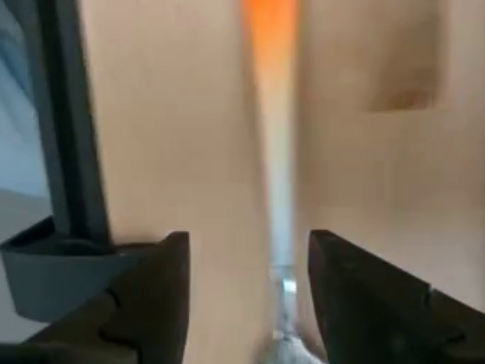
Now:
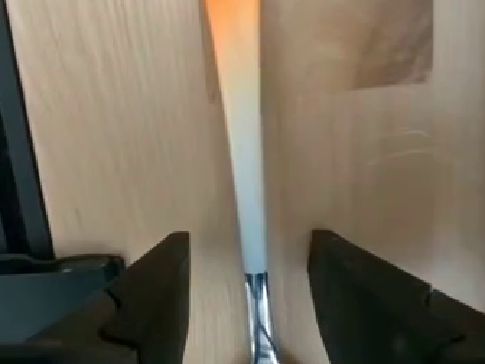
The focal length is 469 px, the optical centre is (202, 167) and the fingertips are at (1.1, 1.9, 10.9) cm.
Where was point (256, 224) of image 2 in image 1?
[285, 218]
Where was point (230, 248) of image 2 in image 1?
[262, 239]
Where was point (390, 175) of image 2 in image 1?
[403, 182]
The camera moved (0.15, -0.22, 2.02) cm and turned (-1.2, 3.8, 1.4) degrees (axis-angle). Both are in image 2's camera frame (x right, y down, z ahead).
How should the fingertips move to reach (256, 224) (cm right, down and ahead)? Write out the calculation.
Match in image 1: (285, 218)
Lens distortion: small
Corrected for the turn = (285, 218) rotated by (1.2, -3.8, -1.4) degrees = (254, 206)
Disparity in y = 206 - 224 = -18 px
Pixels from centre = 206 - 167 = 39 px
Depth = (focal length * move down - pixels from centre * move ahead) / disparity = (469 * (-0.22) - 39 * 2.02) / (-18) = (-103.18 - 78.78) / (-18) = -181.96 / (-18) = 10.1 cm
Right of the camera = (x - centre x) * depth / focal length = (256 - 202) * 10.1 / 469 = 1.2 cm
Down from the camera = (y - centre y) * depth / focal length = (224 - 167) * 10.1 / 469 = 1.2 cm
Offset = (right, down, depth) - fingertips = (1.2, 1.2, 10.1) - (1.1, 1.9, 10.9) = (0.1, -0.7, -0.8) cm
Is that point where the fingertips would close? yes
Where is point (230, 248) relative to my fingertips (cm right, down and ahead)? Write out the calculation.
Match in image 1: (262, 239)
Lens distortion: small
Corrected for the turn = (262, 239) rotated by (1.2, -3.8, -1.4) degrees = (232, 227)
Disparity in y = 227 - 248 = -21 px
Pixels from centre = 227 - 167 = 60 px
Depth = (focal length * move down - pixels from centre * move ahead) / disparity = (469 * (-0.22) - 60 * 2.02) / (-21) = (-103.18 - 121.2) / (-21) = -224.38 / (-21) = 10.7 cm
Right of the camera = (x - centre x) * depth / focal length = (230 - 202) * 10.7 / 469 = 0.6 cm
Down from the camera = (y - centre y) * depth / focal length = (248 - 167) * 10.7 / 469 = 1.8 cm
Offset = (right, down, depth) - fingertips = (0.6, 1.8, 10.7) - (1.1, 1.9, 10.9) = (-0.5, -0.1, -0.2) cm
Is that point where the fingertips would close? yes
